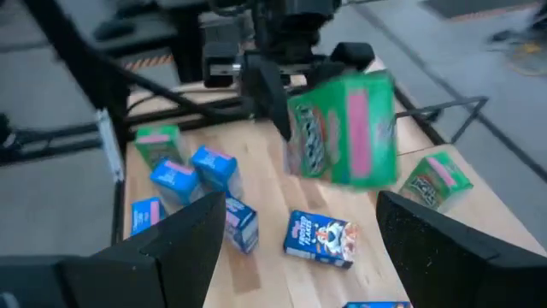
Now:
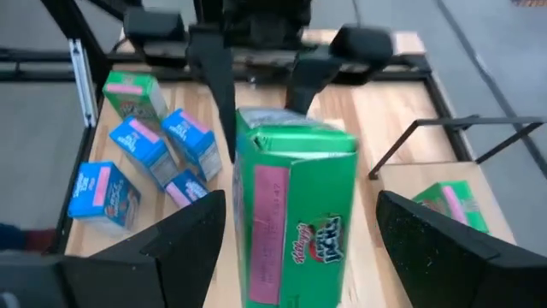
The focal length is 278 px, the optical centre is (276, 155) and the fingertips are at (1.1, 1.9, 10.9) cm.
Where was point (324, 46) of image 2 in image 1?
[327, 58]
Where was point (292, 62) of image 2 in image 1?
[309, 70]
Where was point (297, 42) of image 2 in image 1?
[311, 55]
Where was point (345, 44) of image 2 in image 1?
[344, 53]
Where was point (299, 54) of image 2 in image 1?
[313, 64]
